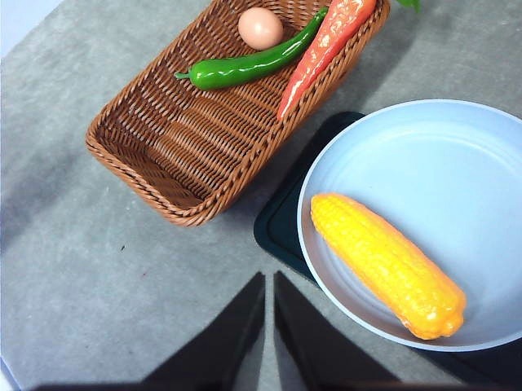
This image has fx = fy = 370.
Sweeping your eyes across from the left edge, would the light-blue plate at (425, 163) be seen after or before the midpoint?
After.
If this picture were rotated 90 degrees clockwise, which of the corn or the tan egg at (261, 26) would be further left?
The corn.
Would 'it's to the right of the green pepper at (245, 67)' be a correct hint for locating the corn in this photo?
Yes.
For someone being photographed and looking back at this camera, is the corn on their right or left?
Left.
